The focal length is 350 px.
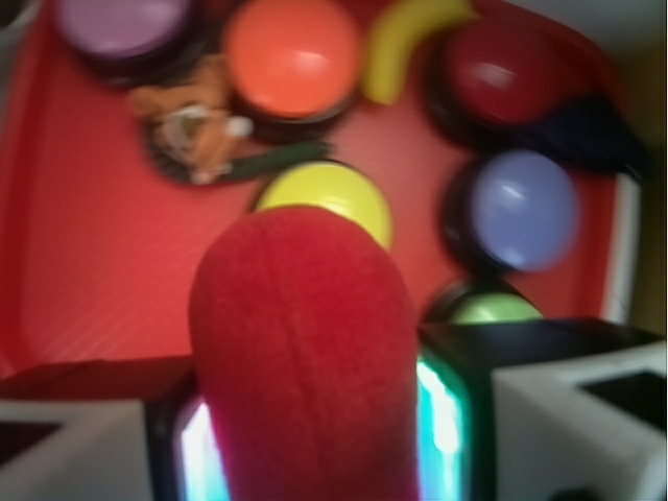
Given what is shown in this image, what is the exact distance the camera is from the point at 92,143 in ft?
0.620

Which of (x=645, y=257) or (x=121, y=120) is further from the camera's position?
(x=645, y=257)

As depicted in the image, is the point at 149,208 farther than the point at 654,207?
No

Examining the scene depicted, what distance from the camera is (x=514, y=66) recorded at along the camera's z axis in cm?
19.5

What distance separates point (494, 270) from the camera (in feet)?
0.694

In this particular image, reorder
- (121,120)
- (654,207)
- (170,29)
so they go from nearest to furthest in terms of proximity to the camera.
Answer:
(170,29) < (121,120) < (654,207)

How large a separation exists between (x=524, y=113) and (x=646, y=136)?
126mm

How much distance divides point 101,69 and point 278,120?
0.327 ft

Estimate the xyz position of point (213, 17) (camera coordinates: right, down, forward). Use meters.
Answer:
(-0.057, -0.131, 0.181)

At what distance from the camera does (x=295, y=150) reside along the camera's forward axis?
0.197 metres

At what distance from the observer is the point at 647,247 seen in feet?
0.800

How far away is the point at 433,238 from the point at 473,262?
28 millimetres

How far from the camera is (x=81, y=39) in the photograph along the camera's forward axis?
15.5 cm

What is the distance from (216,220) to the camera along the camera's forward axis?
200 mm

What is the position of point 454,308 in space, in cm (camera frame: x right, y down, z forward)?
(8.3, 3.2, 20.6)

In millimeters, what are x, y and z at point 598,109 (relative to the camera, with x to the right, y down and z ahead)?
(192, -100, 216)

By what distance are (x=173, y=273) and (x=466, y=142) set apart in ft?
0.645

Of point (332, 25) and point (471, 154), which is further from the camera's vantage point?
point (471, 154)

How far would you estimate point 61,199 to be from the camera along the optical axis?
7.41 inches

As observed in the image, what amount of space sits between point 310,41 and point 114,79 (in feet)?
0.364

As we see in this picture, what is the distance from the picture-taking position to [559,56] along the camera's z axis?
0.229 metres

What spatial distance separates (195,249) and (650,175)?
1.098ft

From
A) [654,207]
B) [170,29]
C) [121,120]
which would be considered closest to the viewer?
[170,29]
